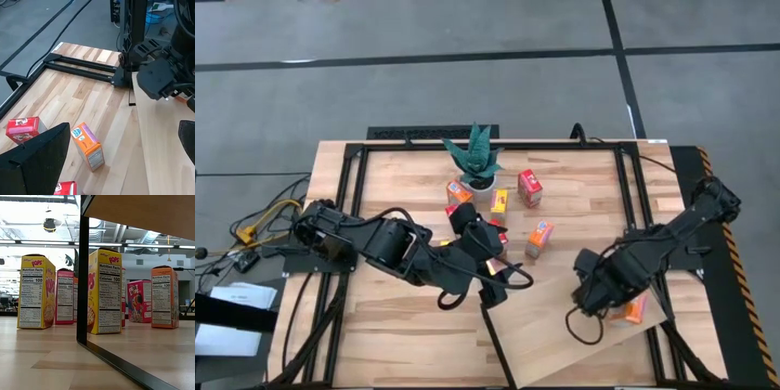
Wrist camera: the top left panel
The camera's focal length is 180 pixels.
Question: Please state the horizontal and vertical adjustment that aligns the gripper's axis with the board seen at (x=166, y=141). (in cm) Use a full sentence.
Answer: Aligning the claw with the board seen at (x=166, y=141) in the gripper frame takes 10.5 centimeters right and 14.4 centimeters down.

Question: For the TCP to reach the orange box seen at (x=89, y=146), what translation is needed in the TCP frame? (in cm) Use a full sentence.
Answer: The gripper-frame move from the fingertips to the orange box seen at (x=89, y=146) is 5.1 centimeters left, 16.9 centimeters down and 22.3 centimeters forward.

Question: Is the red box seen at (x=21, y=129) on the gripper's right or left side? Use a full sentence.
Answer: To center on the red box seen at (x=21, y=129), the arm must translate left.

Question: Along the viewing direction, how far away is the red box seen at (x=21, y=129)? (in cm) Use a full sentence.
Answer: The red box seen at (x=21, y=129) appears at a camera distance of 41.2 centimeters.

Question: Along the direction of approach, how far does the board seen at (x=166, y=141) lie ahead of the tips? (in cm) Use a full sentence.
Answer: Projected onto the approach axis, the distance from the fingertips to the board seen at (x=166, y=141) comes to 20.3 centimeters.

